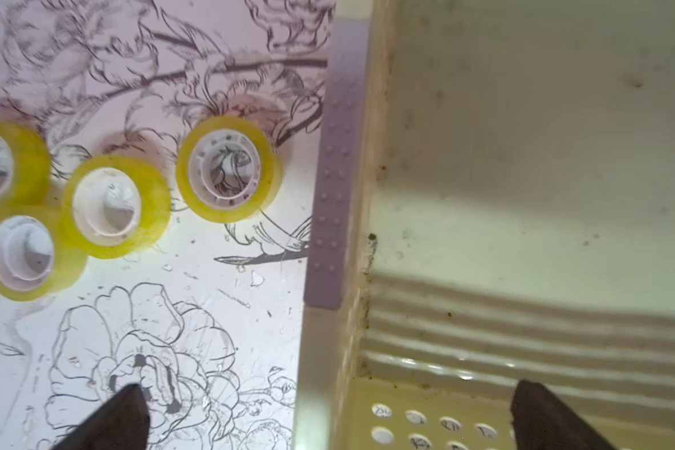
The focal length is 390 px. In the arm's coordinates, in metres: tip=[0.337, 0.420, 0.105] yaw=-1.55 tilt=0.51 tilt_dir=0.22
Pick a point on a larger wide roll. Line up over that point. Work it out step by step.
Larger wide roll: pixel (230, 165)
Spot straight below the gripper: (341, 377)
Offset right in the image ≈ -0.067 m
Offset up in the image ≈ 0.065 m
Image right, in the arm's axes = (cos(yaw), sin(yaw)) = (cos(-1.55), sin(-1.55)) = (0.021, -1.000)
Image up, in the arm's axes = (-sin(yaw), cos(yaw)) = (1.000, 0.021)
Move = offset right * image right + offset up * image up = -0.067 * (0.021, -1.000) + 0.065 * (1.000, 0.021) = (0.064, 0.068) m
Goal = tip + move = (0.337, 0.420) + (0.064, 0.068) = (0.401, 0.488) m
Length of the move = sqrt(0.064^2 + 0.068^2) = 0.093 m
Lined up already (within 0.02 m)? 0.093 >= 0.02, so no
